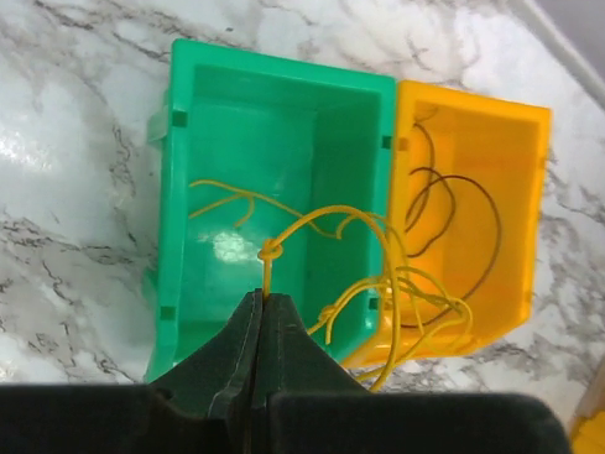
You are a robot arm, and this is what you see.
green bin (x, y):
(213, 129)
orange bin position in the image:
(510, 178)
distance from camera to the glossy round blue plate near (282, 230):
Not in view
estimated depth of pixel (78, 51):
10.6 inches
